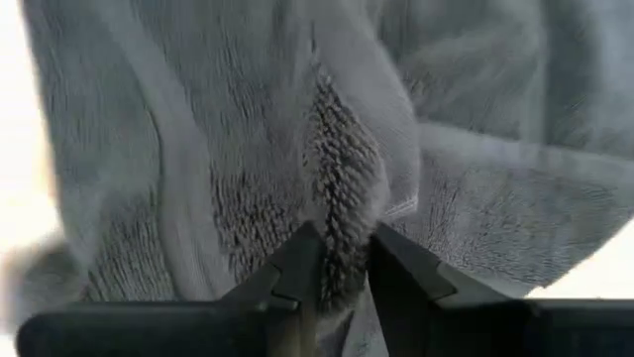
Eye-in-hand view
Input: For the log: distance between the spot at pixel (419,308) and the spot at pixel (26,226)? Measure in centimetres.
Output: Straight line: 27.1cm.
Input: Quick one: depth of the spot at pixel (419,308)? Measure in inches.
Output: That's 2.6in.
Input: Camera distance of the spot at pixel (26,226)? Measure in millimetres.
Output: Its depth is about 221mm.
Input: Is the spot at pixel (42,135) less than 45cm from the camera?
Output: yes
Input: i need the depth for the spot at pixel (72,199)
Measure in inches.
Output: Looks like 8.2in.
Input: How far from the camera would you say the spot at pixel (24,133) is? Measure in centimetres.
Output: I'd estimate 22.4cm.
